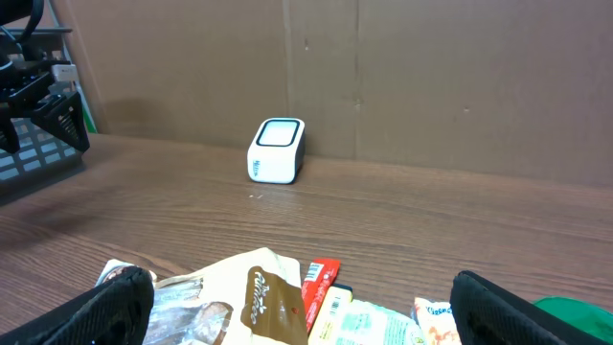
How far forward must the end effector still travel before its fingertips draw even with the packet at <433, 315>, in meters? Roughly 0.120 m.
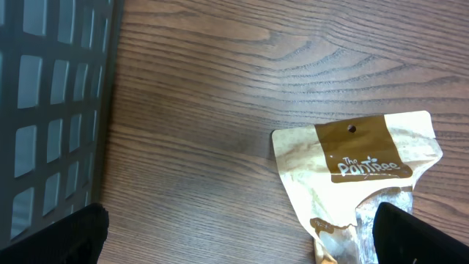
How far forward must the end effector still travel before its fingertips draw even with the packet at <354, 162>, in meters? Roughly 0.110 m.
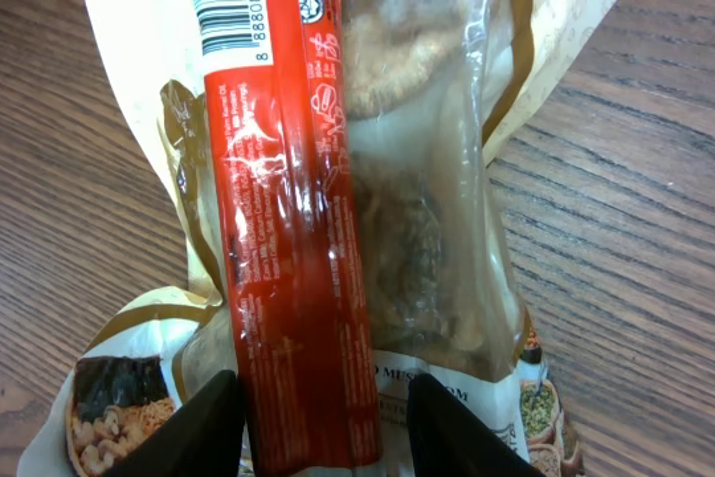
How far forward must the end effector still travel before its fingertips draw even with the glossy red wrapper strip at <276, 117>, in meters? Roughly 0.017 m.
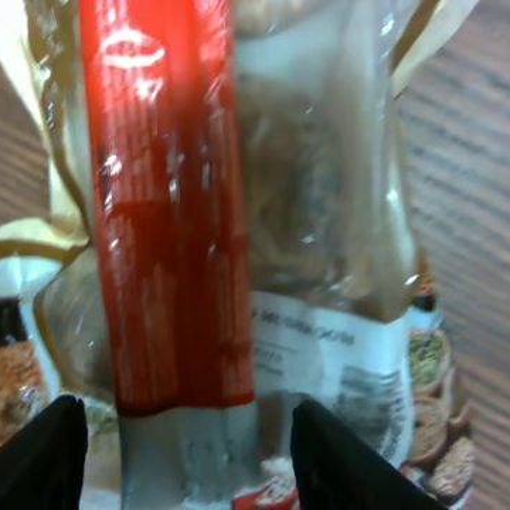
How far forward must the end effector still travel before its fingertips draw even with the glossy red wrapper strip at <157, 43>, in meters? Roughly 0.021 m.
